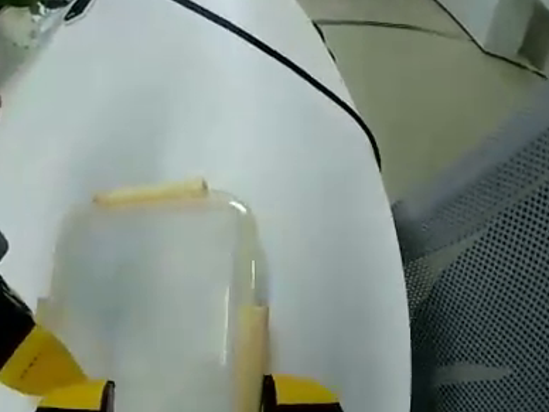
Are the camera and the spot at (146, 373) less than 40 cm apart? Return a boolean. True
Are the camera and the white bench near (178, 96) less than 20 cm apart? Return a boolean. False
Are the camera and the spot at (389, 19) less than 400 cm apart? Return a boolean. True
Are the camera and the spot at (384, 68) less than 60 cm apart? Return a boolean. False
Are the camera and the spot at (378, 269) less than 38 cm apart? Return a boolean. True
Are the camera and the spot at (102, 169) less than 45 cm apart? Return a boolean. True
